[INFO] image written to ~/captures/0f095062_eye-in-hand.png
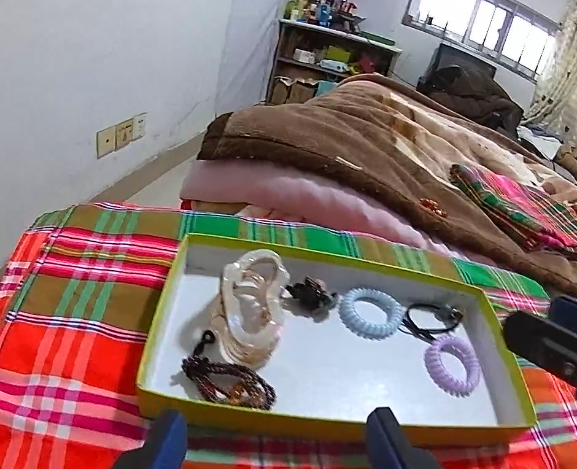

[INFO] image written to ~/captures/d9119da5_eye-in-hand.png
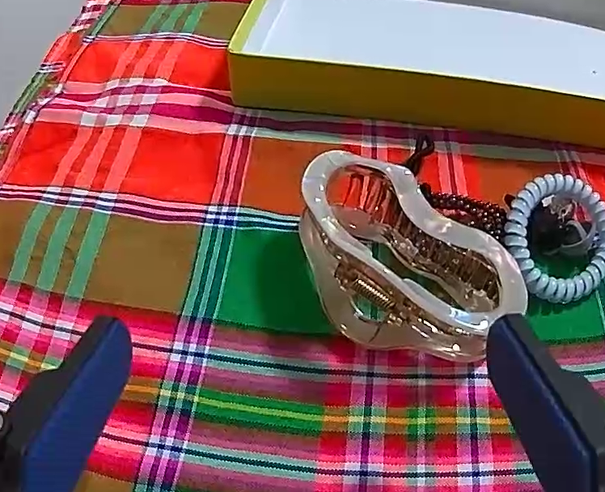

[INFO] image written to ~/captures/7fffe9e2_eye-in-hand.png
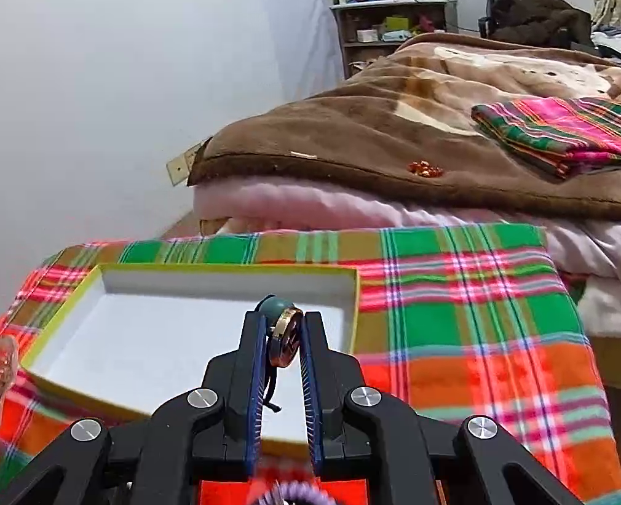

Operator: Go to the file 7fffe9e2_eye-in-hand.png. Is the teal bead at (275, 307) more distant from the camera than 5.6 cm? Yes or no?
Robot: yes
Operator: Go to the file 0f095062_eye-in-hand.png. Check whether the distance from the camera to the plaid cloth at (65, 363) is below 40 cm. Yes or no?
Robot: yes
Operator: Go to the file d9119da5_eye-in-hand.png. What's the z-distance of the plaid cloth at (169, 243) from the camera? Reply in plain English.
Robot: Somewhere near 20.2 cm.
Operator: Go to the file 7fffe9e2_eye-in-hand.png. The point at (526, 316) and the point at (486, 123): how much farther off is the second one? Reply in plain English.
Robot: 37.9 cm farther.
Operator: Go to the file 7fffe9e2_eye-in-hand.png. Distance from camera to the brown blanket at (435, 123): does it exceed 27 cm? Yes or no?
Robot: yes
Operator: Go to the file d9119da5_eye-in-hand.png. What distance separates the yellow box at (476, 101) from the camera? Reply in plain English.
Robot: It's about 21.7 cm away.
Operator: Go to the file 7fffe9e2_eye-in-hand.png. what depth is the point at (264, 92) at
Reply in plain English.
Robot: I'd say 158.5 cm.
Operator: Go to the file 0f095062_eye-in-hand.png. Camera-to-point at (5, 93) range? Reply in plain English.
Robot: About 64.8 cm from the camera.
